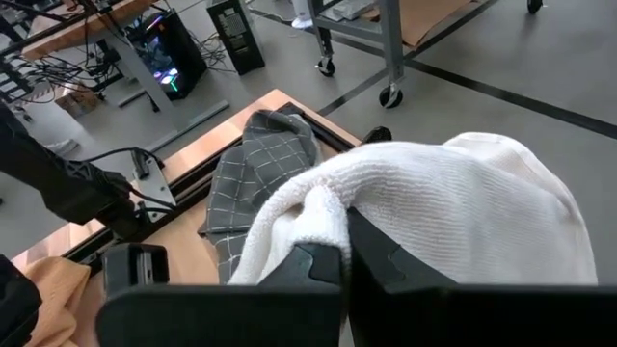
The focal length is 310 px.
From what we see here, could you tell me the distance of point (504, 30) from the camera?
189.0 cm

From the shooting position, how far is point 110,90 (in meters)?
3.168

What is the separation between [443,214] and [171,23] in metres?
2.967

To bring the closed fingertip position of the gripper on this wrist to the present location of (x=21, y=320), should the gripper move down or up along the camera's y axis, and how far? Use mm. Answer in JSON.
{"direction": "down", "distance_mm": 87}

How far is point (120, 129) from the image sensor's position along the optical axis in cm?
252.2

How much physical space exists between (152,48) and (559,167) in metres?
2.796

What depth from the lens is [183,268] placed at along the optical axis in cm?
48.6

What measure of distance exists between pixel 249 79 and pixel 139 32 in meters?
0.912

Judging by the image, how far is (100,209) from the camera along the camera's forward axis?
1.579 feet

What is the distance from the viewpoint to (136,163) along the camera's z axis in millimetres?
653

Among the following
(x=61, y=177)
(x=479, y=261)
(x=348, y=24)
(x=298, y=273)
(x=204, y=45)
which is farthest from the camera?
(x=204, y=45)

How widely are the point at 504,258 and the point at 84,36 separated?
2.046 metres

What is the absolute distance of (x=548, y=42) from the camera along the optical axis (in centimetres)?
169.8

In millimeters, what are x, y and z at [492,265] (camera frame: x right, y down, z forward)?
(83, 41, 139)

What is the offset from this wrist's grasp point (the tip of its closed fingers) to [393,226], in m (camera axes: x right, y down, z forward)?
(0.022, 0.001, 0.007)

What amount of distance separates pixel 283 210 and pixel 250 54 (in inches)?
100.86

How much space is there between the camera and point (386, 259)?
0.069 m

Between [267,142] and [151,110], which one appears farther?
[151,110]

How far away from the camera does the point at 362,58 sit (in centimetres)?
214.1

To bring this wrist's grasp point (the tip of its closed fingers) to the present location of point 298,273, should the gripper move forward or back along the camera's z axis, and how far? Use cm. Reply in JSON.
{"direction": "back", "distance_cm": 4.6}

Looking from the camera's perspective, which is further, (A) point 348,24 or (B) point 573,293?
(A) point 348,24

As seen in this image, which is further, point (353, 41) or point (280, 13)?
point (280, 13)

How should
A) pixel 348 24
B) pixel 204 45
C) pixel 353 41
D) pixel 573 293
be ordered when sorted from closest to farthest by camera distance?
1. pixel 573 293
2. pixel 348 24
3. pixel 353 41
4. pixel 204 45

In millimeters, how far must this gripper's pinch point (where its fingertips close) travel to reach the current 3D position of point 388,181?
25

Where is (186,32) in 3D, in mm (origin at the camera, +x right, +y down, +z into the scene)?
(-1035, -1214, 2666)

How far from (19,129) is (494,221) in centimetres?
49.4

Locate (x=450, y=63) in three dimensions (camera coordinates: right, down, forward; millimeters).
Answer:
(842, -653, 1832)
